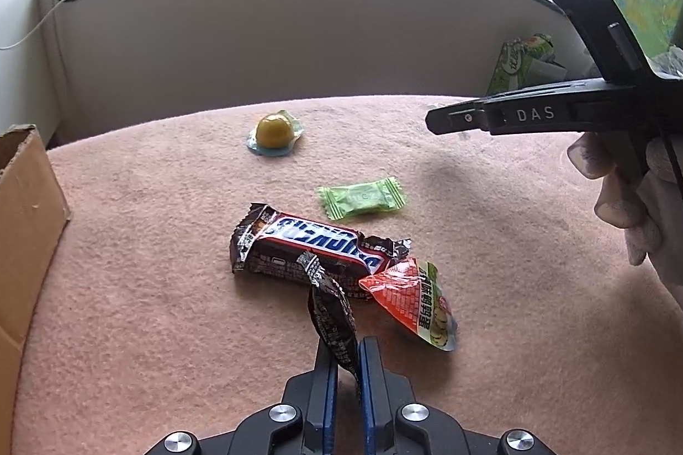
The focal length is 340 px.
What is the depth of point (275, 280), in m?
0.15
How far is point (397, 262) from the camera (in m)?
0.15
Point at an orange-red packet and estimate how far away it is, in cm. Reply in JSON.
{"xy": [408, 289], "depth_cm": 13.1}
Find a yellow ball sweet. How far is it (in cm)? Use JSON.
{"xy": [273, 130], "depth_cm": 20.7}
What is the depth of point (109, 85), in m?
0.48
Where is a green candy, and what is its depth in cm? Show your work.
Position in the image: (383, 195)
Endpoints: (322, 204), (402, 193)
Size in the image = √((402 - 322)² + (204 - 193)²) = 81 px
Real size ≈ 4.7 cm
Distance = focal length × real size / size in the image = 340 × 4.7 / 81 = 19.7 cm
